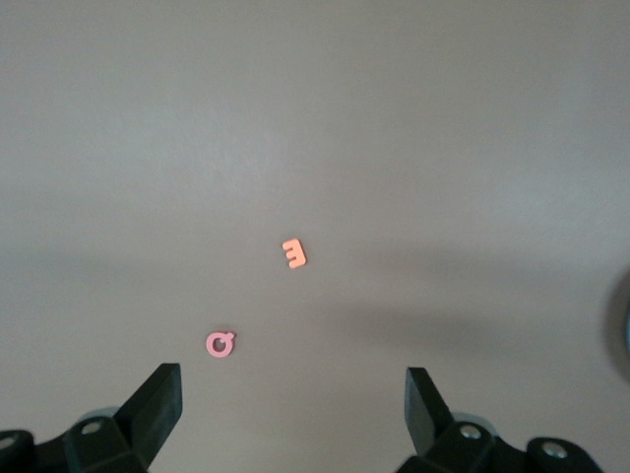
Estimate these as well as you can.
Align with the orange letter at 293,250: left or right? -> Left.
How far forward must the end effector still travel before its fingertips draw level with the orange letter at 293,250, in inches? -> 11.6 inches.
